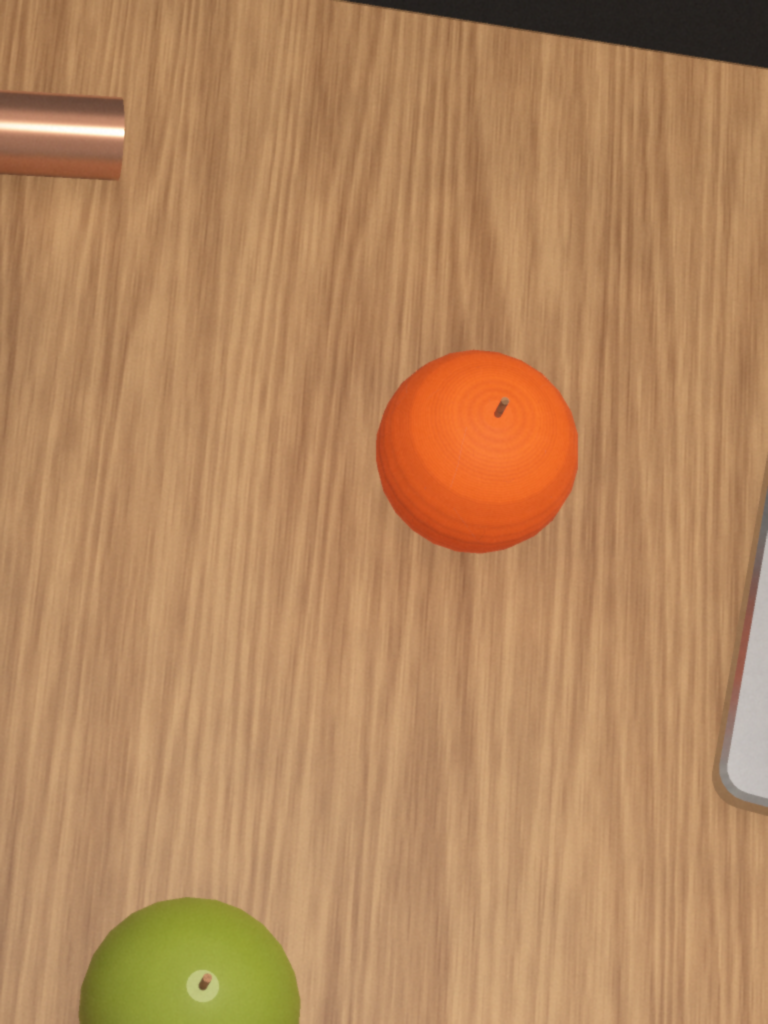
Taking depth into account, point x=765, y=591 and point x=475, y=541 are 101 mm apart.
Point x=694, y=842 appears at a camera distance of 897 mm.
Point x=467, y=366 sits 883 mm from the camera.
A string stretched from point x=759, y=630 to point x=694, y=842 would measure 71 mm.
